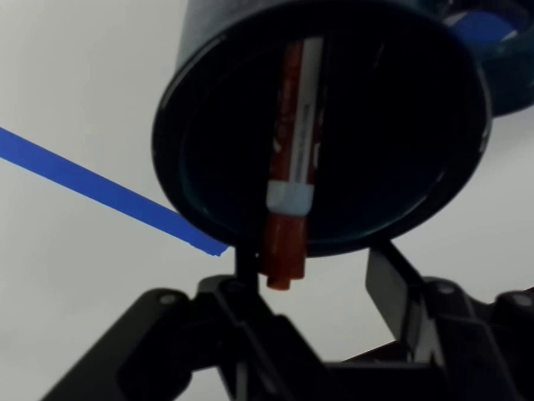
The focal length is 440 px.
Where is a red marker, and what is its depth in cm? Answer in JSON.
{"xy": [301, 106], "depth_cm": 15.0}
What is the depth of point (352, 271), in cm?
35.9
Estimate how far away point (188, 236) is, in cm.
32.6
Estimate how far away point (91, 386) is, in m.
0.088
